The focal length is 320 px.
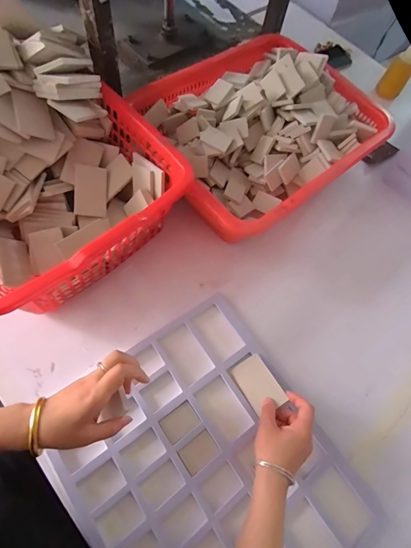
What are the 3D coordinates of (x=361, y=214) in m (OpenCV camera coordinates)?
(0.336, -0.129, 0.683)

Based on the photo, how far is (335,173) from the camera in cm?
55.3

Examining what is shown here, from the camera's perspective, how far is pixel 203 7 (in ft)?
2.646

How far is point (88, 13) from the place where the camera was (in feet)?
1.539

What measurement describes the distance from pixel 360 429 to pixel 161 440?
323mm

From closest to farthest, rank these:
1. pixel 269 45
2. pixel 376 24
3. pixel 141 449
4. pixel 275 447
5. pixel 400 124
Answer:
pixel 275 447 < pixel 141 449 < pixel 269 45 < pixel 400 124 < pixel 376 24

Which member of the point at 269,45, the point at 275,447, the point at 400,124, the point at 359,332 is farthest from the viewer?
the point at 400,124

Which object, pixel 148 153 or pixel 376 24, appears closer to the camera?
pixel 148 153

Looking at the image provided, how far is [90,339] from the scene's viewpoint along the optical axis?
0.540 metres

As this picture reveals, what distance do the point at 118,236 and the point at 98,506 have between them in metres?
0.363

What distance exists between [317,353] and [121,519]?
0.400m

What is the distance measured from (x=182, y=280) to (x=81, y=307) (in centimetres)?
18.5

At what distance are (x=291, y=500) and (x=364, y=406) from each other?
0.641 ft

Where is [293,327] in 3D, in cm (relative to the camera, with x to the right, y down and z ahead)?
(16.7, 10.2, 60.0)

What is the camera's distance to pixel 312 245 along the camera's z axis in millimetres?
646

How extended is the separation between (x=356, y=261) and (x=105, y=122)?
551mm

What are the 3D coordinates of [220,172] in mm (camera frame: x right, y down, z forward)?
(31, -207, 649)

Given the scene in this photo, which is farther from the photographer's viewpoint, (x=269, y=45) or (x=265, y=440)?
(x=269, y=45)

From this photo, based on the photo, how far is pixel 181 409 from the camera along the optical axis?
49.1cm

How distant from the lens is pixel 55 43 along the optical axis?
483mm

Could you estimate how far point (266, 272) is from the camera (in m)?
0.618

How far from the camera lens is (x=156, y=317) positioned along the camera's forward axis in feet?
1.821

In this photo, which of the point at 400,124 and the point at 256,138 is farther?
the point at 400,124
